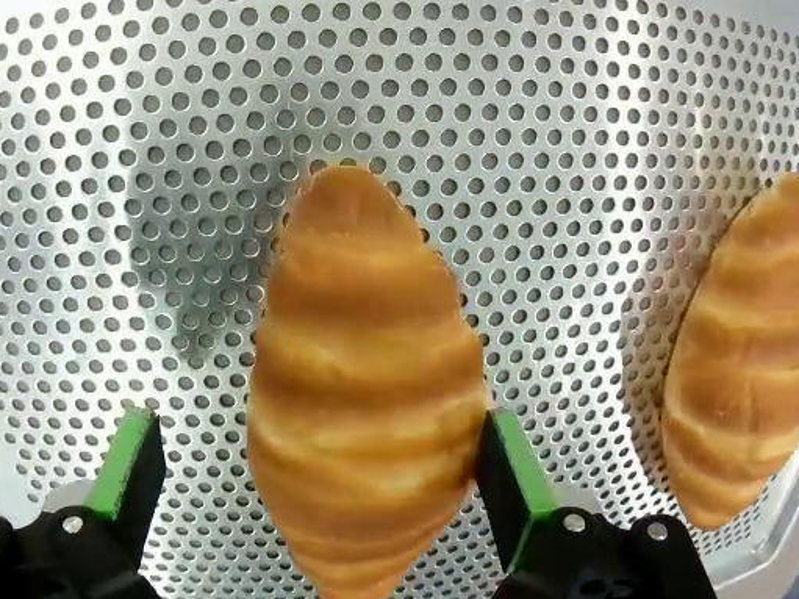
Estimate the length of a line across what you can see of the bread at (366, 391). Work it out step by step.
True size ≈ 5.9 cm
Opposite edges: (252, 376), (485, 408)
Apparent size = √((485 − 252)² + (408 − 376)²) = 235 px
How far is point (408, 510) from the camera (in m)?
0.132
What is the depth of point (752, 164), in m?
0.160
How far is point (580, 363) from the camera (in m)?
0.177
